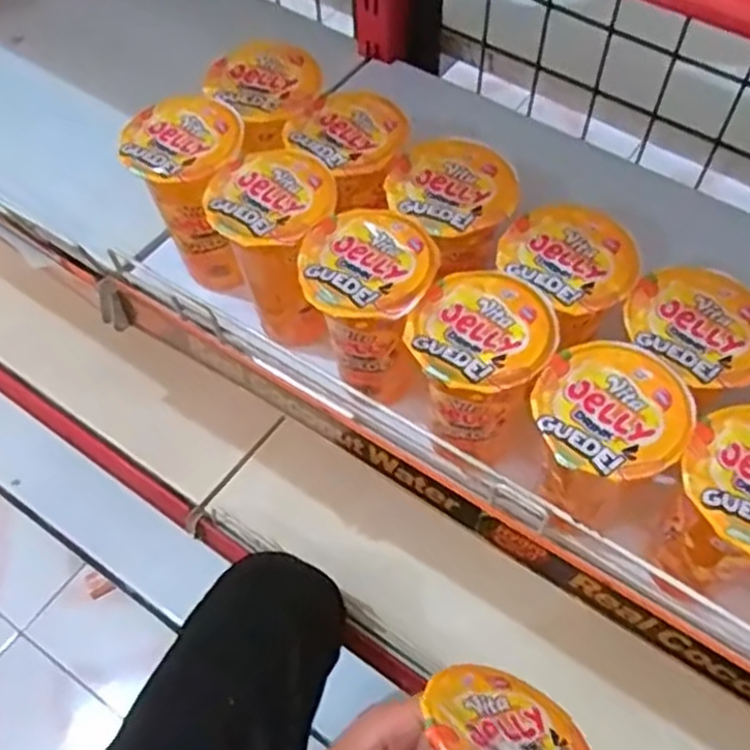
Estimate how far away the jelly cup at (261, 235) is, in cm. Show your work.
Endpoints: (234, 166), (322, 339)
True size ≈ 11.7 cm
Size in pixels = sqrt((322 - 234)^2 + (339 - 166)^2) = 194 px
Focal length ≈ 740 px
Depth = focal length * true size / size in pixels = 740 * 11.7 / 194 = 44.6 cm
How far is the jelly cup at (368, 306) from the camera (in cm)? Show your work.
Endpoints: (384, 209), (384, 404)
True size ≈ 11.2 cm
Size in pixels = 404 - 209 = 195 px
Depth = focal length * true size / size in pixels = 740 * 11.2 / 195 = 42.5 cm
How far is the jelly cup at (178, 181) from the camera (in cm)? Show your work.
Endpoints: (199, 94), (199, 284)
True size ≈ 12.1 cm
Size in pixels = 284 - 94 = 190 px
Depth = focal length * true size / size in pixels = 740 * 12.1 / 190 = 47.1 cm
